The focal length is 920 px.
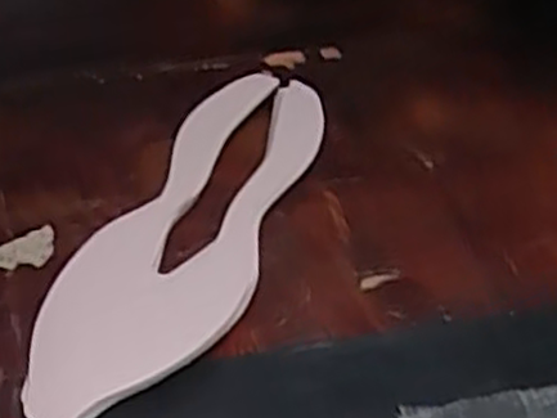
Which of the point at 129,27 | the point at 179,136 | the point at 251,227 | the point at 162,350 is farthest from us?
the point at 129,27

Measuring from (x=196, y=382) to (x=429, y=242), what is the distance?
166 millimetres

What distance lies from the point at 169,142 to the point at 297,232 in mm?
108

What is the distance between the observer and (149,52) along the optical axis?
679mm

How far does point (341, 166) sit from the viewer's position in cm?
59.3

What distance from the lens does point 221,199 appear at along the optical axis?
56.6cm

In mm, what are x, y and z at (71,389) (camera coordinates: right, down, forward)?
(-102, 89, 451)

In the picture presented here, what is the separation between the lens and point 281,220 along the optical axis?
564mm

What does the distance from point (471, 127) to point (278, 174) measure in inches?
5.54

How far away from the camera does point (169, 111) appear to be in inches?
24.43

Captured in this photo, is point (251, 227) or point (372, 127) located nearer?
point (251, 227)

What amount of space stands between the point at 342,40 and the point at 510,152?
163mm

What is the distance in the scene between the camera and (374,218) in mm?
570

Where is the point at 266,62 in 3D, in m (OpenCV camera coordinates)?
(-0.009, -0.107, 0.676)

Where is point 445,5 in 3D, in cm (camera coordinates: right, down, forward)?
(12.5, -15.3, 70.5)

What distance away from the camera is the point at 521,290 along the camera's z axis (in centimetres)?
53.1

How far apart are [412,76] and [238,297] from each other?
24.5 centimetres

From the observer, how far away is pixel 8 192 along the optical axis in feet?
1.870

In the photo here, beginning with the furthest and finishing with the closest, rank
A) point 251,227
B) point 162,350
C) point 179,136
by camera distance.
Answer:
point 179,136 → point 251,227 → point 162,350

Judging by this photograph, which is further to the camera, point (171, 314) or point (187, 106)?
point (187, 106)

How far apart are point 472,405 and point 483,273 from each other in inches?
3.57

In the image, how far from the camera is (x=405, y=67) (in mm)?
670

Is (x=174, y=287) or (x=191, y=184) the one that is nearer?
(x=174, y=287)
